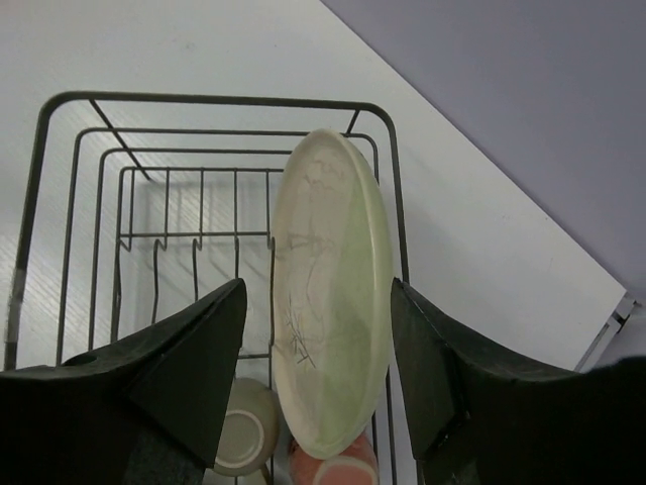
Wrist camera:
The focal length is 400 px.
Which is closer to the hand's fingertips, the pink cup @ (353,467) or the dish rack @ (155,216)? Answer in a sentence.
Measured against the pink cup @ (353,467) and the dish rack @ (155,216), the gripper tips sit closer to the pink cup.
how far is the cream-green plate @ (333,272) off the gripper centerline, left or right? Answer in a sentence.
The sideways correction needed to align the end effector with the cream-green plate @ (333,272) is 0.006m right.
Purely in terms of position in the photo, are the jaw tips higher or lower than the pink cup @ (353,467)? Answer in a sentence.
The jaw tips are higher in the photo.
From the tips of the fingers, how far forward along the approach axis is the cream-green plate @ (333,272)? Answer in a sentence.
Counting only the direction the gripper points, the cream-green plate @ (333,272) is ahead of the jaw tips by 0.058m.
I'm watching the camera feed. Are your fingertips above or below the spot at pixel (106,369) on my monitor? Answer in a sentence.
In the shot, the fingertips are above the spot at pixel (106,369).
